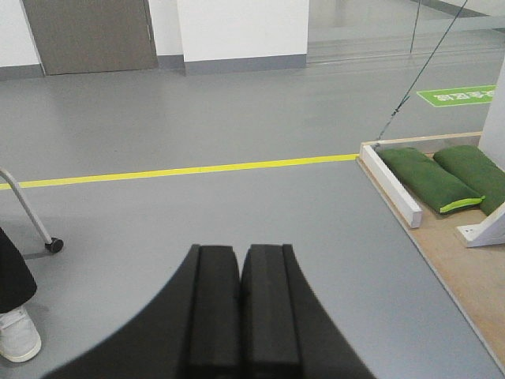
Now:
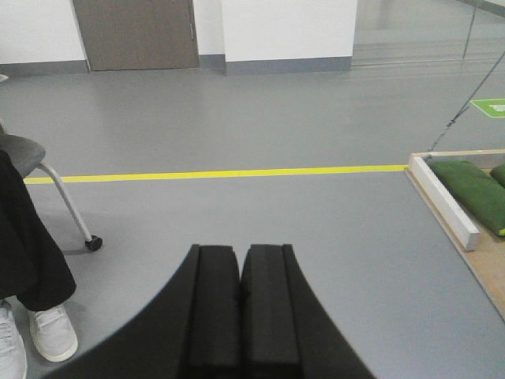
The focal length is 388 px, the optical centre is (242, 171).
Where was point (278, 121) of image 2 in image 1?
[237, 118]
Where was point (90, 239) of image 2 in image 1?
[50, 241]
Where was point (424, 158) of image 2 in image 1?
[373, 146]
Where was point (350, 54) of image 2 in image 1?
[305, 51]
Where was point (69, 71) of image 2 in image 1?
[23, 76]
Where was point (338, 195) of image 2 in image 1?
[295, 185]
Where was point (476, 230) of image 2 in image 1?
[419, 209]
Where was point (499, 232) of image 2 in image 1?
[440, 210]
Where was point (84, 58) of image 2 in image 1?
[38, 62]
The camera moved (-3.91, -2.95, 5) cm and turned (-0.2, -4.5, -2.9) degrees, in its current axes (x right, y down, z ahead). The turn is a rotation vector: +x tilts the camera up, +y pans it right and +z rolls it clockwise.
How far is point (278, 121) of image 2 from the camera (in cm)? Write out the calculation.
Match in image 1: (237, 118)
Lens distortion: small
Corrected for the turn = (237, 118) rotated by (0.2, 4.5, 2.9) degrees = (270, 117)
Shift in x = 270 - 278 = -8 px, too small to triangulate
Depth ≈ 229.4 cm
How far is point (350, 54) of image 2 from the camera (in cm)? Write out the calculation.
Match in image 1: (305, 51)
Lens distortion: small
Corrected for the turn = (305, 51) rotated by (0.2, 4.5, 2.9) degrees = (343, 52)
Shift in x = 343 - 350 = -7 px, too small to triangulate
Depth ≈ 293.4 cm
